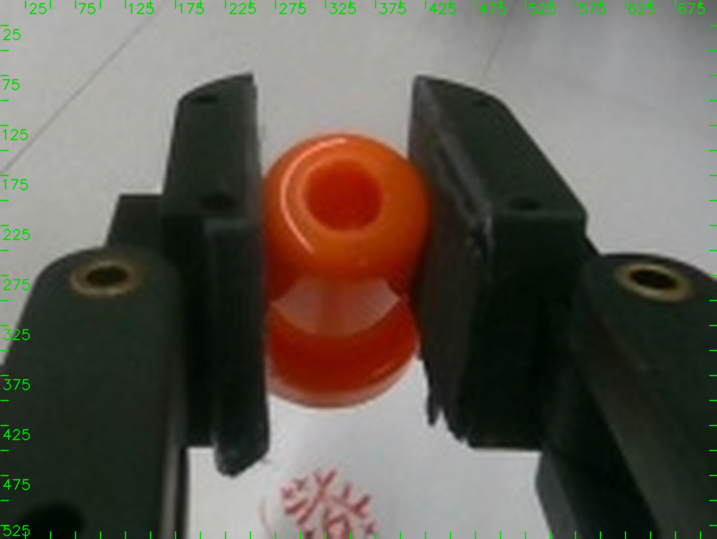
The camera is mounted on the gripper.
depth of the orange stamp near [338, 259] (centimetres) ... 9.4
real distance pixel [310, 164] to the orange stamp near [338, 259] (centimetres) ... 1.1
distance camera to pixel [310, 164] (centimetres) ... 9.4
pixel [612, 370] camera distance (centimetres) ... 7.1
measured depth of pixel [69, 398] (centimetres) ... 5.9
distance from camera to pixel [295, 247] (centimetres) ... 9.3
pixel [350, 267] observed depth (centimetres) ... 9.4
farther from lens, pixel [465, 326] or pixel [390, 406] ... pixel [390, 406]
